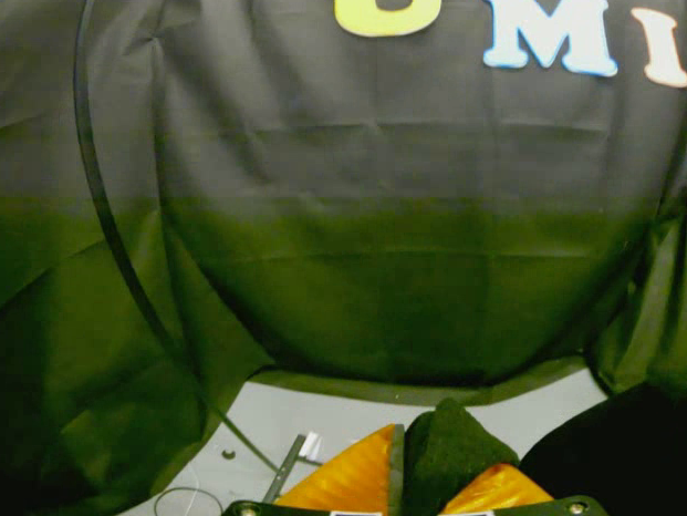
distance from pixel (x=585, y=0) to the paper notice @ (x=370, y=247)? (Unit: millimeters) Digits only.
No paper notice in view
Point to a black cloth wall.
(x=413, y=208)
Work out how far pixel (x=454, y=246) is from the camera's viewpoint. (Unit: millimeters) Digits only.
801
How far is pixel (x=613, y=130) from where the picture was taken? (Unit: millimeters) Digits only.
586
